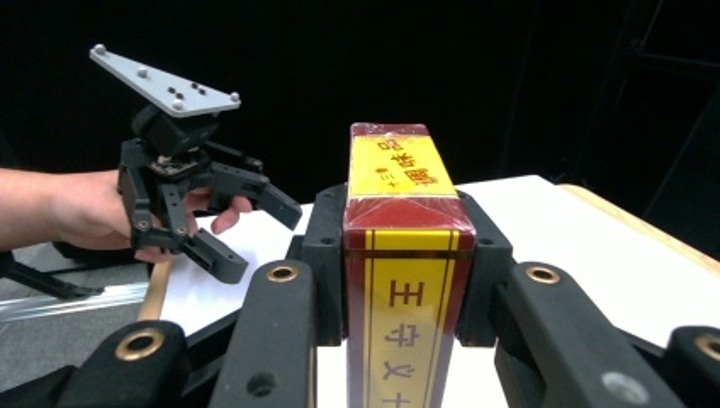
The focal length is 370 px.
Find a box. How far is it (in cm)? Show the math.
Position in the image: (408, 232)
Opposite edges: (347, 266), (469, 266)
Span in pixels = 469 - 347 = 122 px
Real span ~ 2.6 cm
Distance from the camera = focal length * real span / span in pixels = 370 * 2.6 / 122 = 7.9 cm
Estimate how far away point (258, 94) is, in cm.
91.9
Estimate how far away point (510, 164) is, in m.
1.26
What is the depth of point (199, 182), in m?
0.28
